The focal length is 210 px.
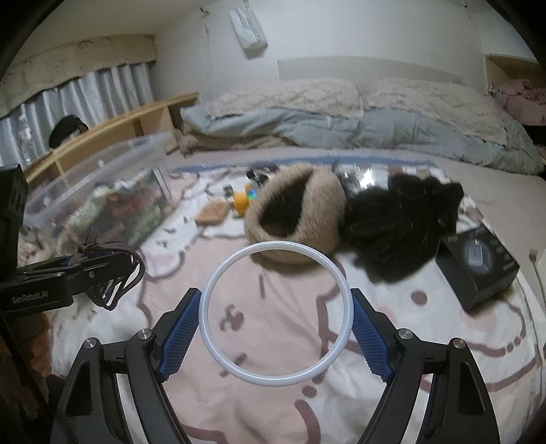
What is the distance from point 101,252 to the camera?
119 millimetres

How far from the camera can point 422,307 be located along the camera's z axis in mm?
189

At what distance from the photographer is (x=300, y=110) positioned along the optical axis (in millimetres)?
694

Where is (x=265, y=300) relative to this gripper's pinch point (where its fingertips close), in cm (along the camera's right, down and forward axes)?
(-1.2, 4.0, 11.1)

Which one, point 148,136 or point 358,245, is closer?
point 358,245

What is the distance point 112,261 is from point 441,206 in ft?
1.334

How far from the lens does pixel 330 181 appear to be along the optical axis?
26.4cm

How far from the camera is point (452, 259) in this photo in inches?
7.53

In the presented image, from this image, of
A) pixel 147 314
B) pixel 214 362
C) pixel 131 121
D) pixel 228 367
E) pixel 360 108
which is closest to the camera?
pixel 228 367

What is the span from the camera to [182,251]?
0.350 metres

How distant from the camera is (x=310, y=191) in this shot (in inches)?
10.09

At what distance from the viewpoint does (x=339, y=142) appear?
67.8 centimetres

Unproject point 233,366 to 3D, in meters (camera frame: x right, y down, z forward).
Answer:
(-0.019, 0.061, 0.083)

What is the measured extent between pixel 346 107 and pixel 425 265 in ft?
2.190

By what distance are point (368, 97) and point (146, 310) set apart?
3.161ft

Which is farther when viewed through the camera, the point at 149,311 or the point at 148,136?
the point at 148,136

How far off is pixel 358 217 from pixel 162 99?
64.09 inches

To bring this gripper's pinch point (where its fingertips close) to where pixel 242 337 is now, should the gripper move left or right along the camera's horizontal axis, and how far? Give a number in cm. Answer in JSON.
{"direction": "left", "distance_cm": 3.6}

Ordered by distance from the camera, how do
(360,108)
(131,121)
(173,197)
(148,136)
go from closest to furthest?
(148,136) < (173,197) < (360,108) < (131,121)

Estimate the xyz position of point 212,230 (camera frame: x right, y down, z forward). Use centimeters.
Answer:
(-11.9, -1.0, 38.8)

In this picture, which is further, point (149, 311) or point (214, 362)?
point (149, 311)

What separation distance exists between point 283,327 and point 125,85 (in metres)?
1.491

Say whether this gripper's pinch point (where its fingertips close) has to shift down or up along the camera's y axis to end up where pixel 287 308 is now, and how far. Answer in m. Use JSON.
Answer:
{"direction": "down", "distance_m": 0.046}

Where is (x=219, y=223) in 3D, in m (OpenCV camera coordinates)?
(-0.108, -0.022, 0.399)

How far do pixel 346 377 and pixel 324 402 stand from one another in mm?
32

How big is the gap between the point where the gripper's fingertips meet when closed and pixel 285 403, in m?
0.115

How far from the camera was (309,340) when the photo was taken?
19.3cm
